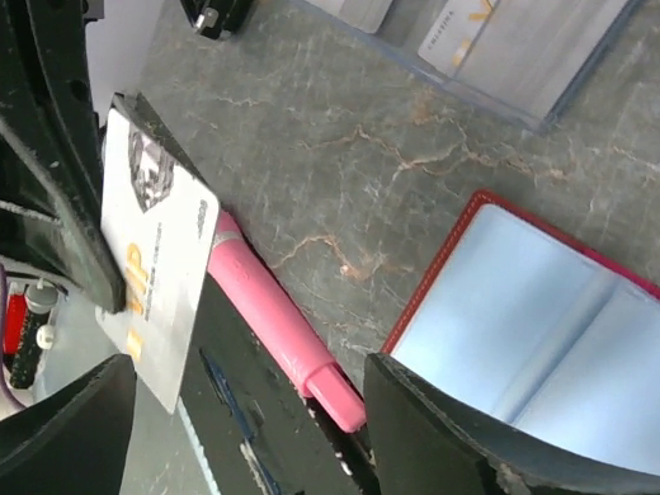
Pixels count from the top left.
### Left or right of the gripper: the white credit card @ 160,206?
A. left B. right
A.

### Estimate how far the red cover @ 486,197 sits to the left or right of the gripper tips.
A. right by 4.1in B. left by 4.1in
A.

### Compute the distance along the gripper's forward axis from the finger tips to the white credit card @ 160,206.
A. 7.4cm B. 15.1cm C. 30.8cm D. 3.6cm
D.

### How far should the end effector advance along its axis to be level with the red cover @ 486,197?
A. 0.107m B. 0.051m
A.

